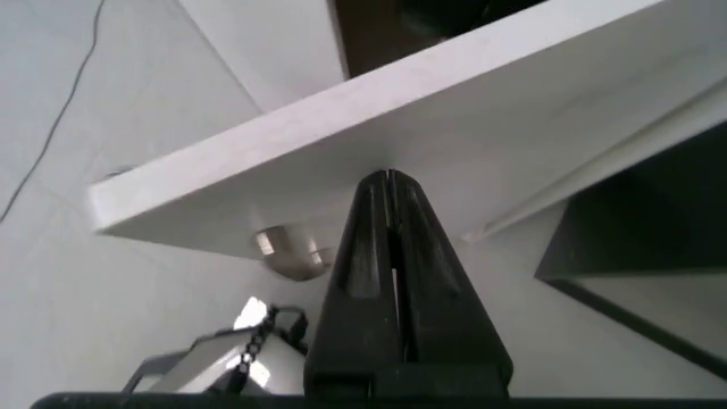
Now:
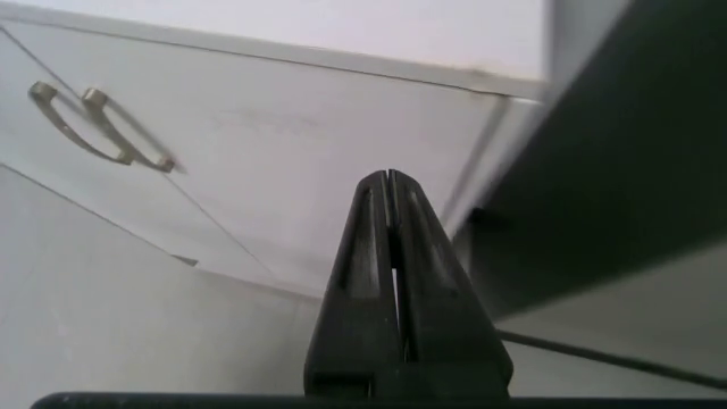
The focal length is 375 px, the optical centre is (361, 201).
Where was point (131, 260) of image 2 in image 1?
[223, 113]
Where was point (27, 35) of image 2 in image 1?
out of view
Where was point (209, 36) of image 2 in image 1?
out of view
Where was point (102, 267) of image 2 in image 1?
[197, 113]
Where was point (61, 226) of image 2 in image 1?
[166, 63]
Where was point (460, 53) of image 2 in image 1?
out of view
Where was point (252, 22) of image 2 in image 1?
out of view
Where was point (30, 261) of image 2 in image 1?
[135, 90]
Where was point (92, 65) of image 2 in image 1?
out of view
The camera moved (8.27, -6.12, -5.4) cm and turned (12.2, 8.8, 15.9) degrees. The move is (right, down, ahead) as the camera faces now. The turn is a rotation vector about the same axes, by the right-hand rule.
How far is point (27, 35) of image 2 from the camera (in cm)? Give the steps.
Same point in image 1: out of view, so can't triangulate
Depth ≈ 22.6 cm
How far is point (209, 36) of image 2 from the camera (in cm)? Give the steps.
Same point in image 1: out of view, so can't triangulate
Depth ≈ 19.7 cm
